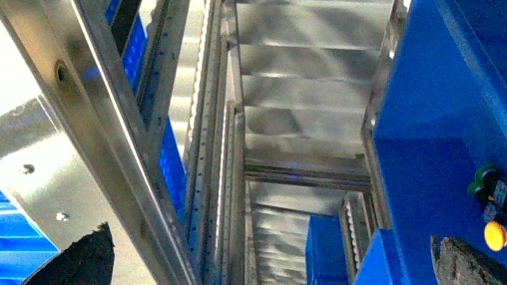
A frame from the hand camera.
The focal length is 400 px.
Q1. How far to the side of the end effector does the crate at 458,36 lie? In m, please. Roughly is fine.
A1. 0.23m right

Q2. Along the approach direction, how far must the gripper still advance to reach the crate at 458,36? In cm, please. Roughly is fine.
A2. 36cm

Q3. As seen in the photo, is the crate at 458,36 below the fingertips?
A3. no

